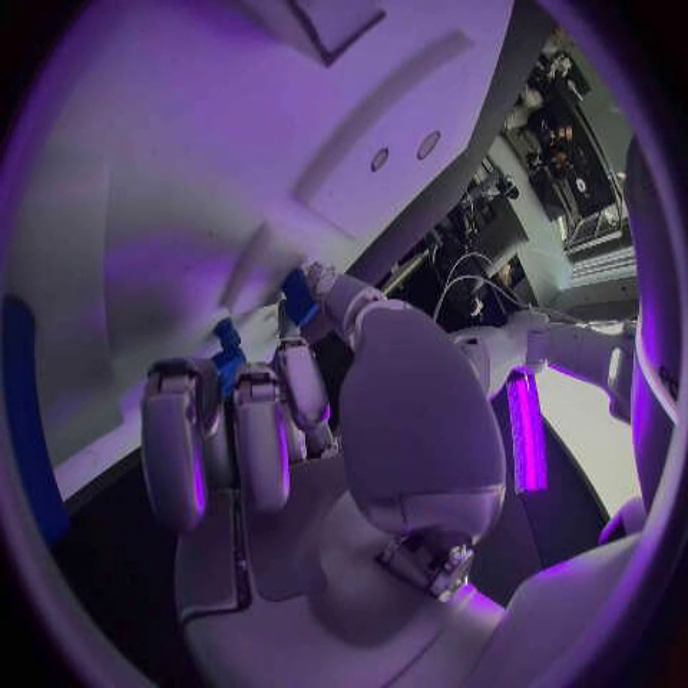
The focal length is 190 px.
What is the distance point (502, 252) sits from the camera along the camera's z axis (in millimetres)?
921

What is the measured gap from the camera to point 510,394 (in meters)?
0.575

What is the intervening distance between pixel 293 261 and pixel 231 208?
6.3 centimetres

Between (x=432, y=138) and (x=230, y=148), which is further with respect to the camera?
(x=432, y=138)

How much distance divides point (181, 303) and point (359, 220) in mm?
124

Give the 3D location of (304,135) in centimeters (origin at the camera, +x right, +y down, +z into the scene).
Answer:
(-1.3, -6.3, 5.6)

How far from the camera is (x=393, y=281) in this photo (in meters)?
1.431

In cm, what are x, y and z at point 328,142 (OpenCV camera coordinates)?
(-0.4, -6.8, 6.5)

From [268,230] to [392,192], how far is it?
101mm

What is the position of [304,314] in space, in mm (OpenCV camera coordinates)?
(-21, -15, 119)

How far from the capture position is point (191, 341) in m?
0.102

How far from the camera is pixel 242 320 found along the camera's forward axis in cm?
13.9

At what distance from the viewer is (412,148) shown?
0.091 m

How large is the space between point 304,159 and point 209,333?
0.102 metres

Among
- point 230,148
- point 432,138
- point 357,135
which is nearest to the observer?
point 230,148

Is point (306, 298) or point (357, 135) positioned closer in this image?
point (357, 135)

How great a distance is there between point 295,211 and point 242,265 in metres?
0.034

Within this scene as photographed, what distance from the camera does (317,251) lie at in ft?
0.444

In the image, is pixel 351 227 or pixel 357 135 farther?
pixel 351 227

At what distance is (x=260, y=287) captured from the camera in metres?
0.112

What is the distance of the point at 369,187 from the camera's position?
0.336ft

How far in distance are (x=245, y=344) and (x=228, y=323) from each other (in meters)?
0.065

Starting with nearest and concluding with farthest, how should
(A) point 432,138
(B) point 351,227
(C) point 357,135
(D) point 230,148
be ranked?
1. (D) point 230,148
2. (C) point 357,135
3. (A) point 432,138
4. (B) point 351,227
